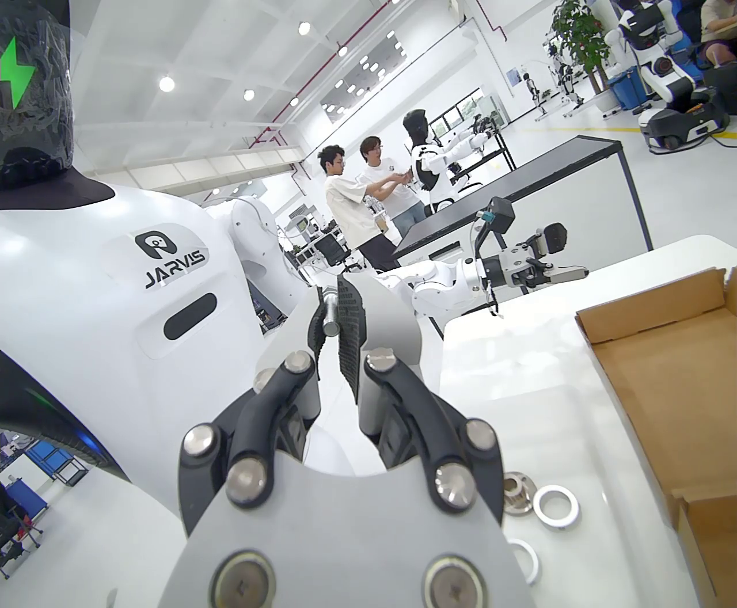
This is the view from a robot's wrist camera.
Range to the small metal pin @ [330, 323]? I need it in centimetres. Roughly is fine. Number only.
Answer: 12
Quick one: depth of the surface at [462, 271]? I need it in centimetres. Roughly is fine. Number only.
Answer: 50
What's the depth to the surface at [277, 61]? I need it in centimetres. Roughly is fine. Number only.
Answer: 450
At what distance from the camera does the surface at [248, 228] appear? I need it in centimetres. Roughly is fine. Number only.
Answer: 46
Please identify which of the surface at [523, 391] and the surface at [595, 54] is nearest the camera.
Answer: surface at [523, 391]
How much distance separates the camera from the surface at [577, 98]? I need it in centimetres. Roughly is fine. Number only.
Answer: 413
